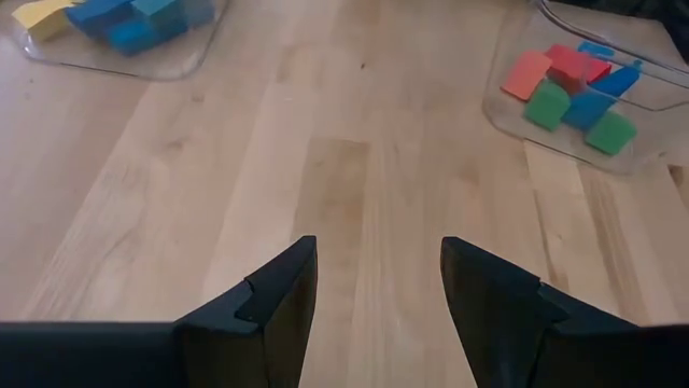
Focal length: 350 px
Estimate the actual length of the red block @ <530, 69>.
0.045 meters
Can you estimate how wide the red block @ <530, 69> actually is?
0.029 meters
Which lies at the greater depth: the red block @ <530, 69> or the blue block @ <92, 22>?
the red block
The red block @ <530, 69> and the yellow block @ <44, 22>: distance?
0.429 meters
